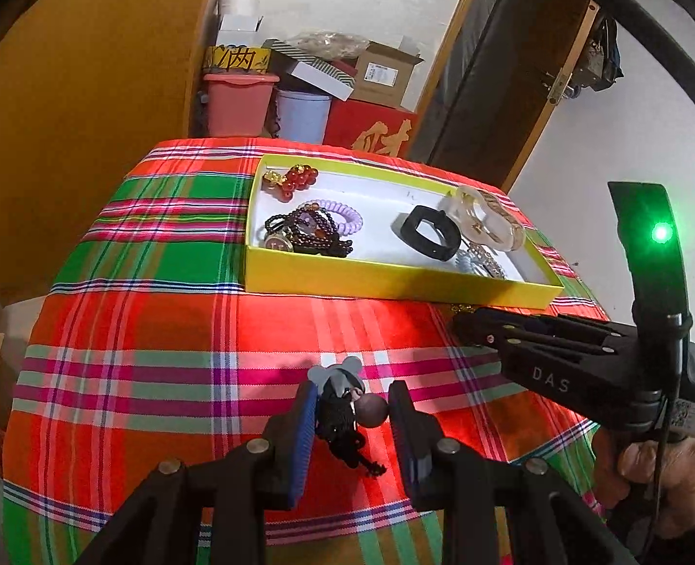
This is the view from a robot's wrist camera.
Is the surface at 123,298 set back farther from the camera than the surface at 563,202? no
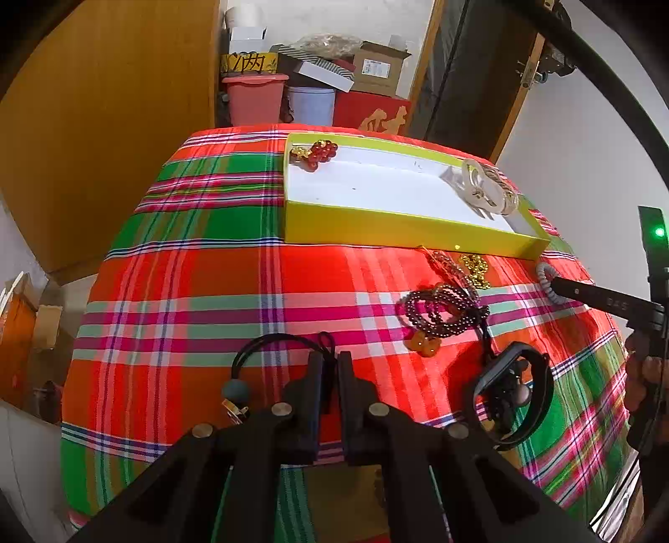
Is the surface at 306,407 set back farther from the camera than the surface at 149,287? no
